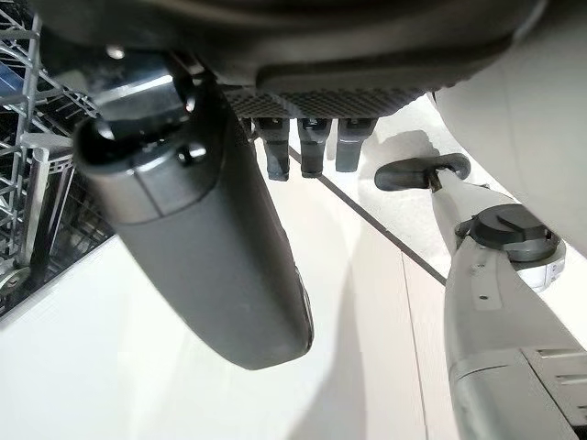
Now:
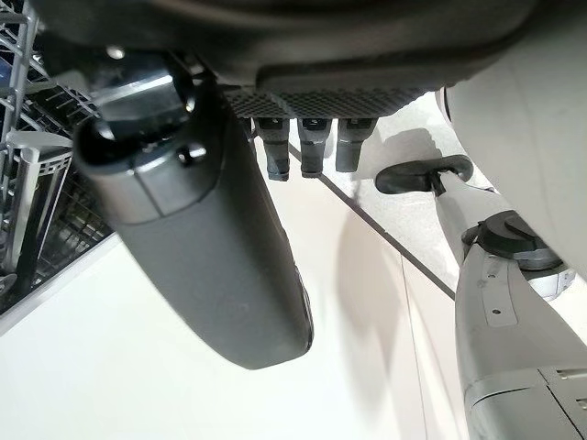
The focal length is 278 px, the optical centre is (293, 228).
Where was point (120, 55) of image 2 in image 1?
on the gripper
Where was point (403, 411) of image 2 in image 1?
[401, 401]
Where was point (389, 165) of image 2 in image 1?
[387, 162]
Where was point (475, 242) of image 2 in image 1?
[467, 234]
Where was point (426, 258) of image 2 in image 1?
[427, 255]
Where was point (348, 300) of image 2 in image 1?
[347, 295]
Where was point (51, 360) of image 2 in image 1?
[62, 345]
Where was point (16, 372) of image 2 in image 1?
[30, 356]
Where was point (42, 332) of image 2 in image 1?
[53, 320]
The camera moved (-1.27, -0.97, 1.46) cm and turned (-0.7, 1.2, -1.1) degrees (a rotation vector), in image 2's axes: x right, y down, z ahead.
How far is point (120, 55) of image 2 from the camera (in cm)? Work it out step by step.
Same point in image 1: it moves with the camera, so can't triangulate
Depth ≈ 3.7 cm
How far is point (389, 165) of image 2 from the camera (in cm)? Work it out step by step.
Same point in image 1: (387, 162)
Lens distortion: small
Without the rotation = (387, 162) rotated by (0.7, -1.2, 1.1) degrees = (382, 161)
Parallax in x = 382 - 389 = -7 px, too small to triangulate
Depth ≈ 72.6 cm
